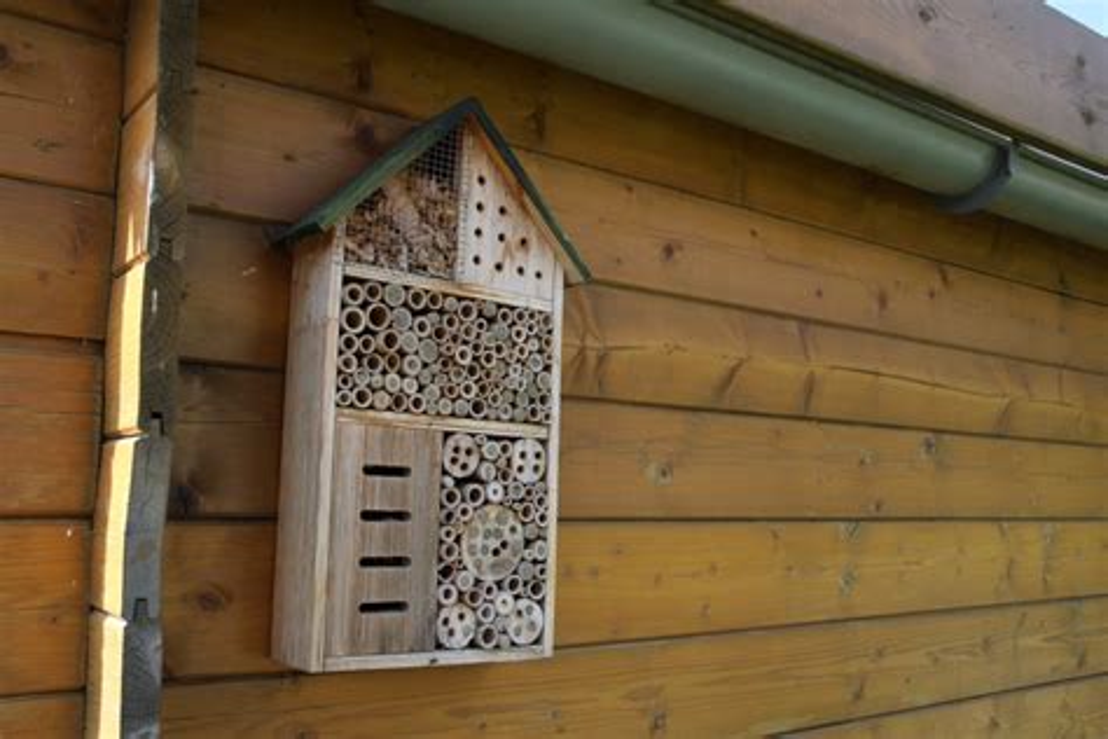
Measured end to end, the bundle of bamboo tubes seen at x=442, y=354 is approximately 0.2 meters.
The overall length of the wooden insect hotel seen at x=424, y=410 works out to 0.5 meters.
